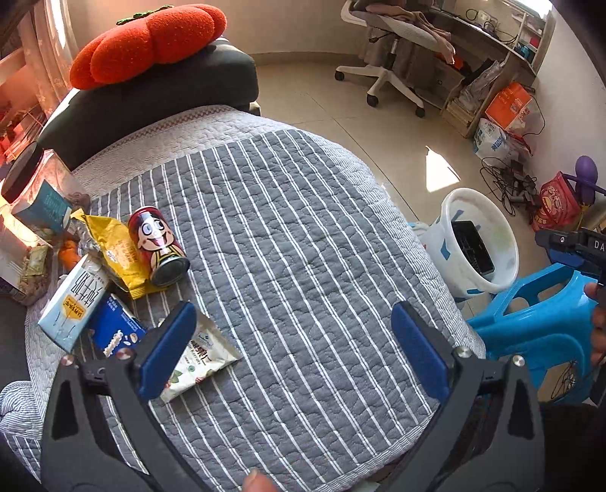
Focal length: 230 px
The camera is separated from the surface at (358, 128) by 89 centimetres.
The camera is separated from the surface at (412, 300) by 26 centimetres.
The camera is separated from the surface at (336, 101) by 99 centimetres.
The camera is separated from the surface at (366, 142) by 84 centimetres.
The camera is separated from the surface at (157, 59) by 27 centimetres.
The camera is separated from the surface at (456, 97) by 100 centimetres.
